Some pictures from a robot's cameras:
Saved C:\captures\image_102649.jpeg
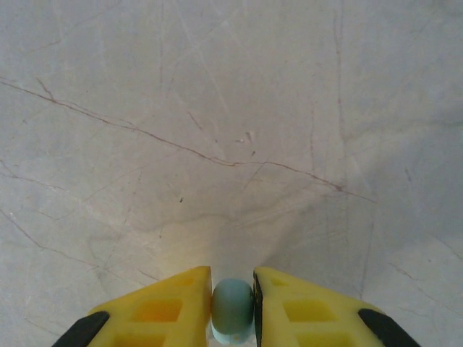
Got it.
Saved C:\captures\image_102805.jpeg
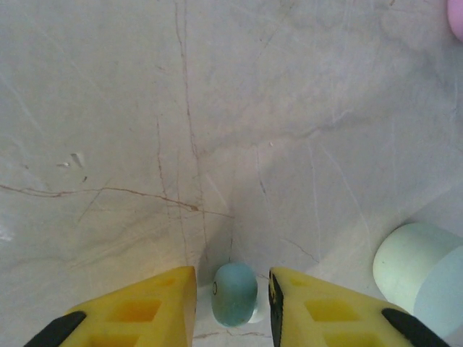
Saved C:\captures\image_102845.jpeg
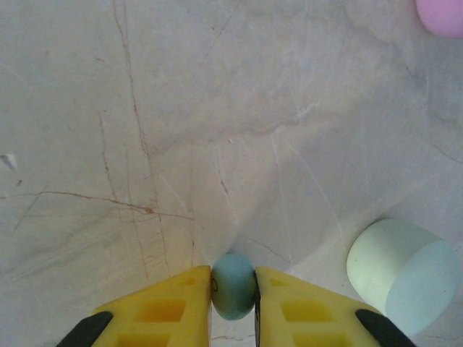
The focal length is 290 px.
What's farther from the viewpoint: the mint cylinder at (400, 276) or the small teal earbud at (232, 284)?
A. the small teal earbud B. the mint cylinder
B
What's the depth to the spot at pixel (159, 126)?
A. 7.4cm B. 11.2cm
A
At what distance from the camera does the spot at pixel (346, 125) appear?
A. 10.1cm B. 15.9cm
A
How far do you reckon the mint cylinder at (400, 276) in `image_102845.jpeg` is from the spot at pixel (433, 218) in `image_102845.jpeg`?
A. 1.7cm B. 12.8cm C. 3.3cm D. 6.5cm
D
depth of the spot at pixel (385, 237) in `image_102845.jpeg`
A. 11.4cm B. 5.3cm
A
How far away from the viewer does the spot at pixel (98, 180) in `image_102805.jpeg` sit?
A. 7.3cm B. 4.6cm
A
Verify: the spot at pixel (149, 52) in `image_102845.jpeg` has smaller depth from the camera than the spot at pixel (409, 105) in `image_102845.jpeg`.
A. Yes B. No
A
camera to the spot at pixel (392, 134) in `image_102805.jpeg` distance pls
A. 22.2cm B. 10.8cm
B
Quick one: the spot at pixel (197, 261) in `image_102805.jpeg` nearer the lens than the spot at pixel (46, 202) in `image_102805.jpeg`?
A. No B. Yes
A
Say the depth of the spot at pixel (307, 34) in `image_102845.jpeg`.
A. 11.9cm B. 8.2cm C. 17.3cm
B
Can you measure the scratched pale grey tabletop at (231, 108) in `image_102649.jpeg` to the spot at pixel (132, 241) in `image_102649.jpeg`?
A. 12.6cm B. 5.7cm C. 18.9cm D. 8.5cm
B
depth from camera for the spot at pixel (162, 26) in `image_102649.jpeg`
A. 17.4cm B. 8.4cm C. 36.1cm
B
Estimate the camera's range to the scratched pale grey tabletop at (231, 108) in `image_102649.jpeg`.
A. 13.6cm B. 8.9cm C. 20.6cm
B
